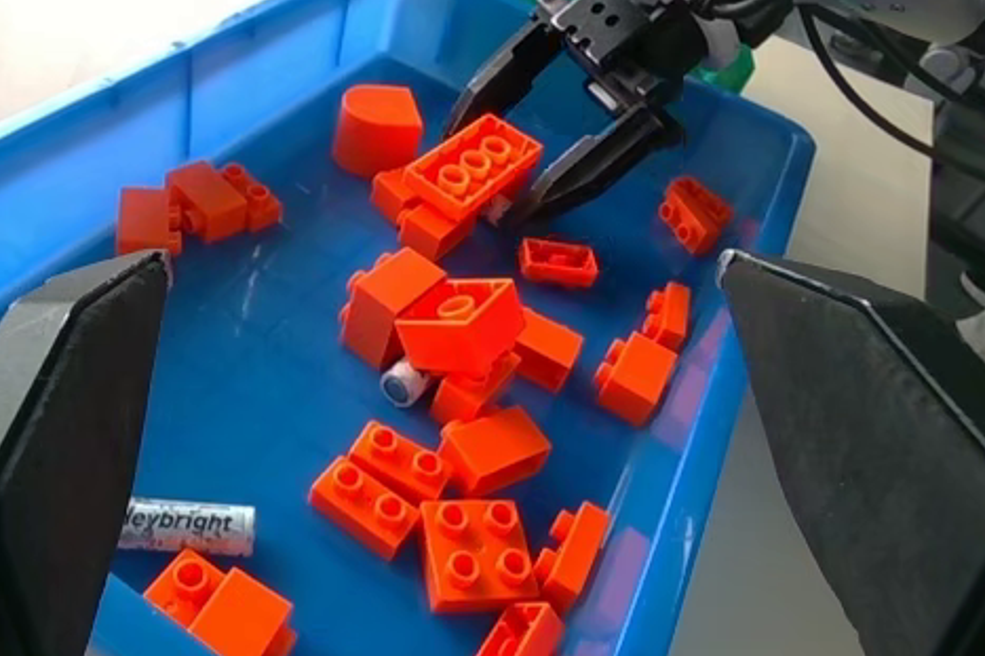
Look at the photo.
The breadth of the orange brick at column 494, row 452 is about 0.8 in.
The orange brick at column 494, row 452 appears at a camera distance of 9.9 in.
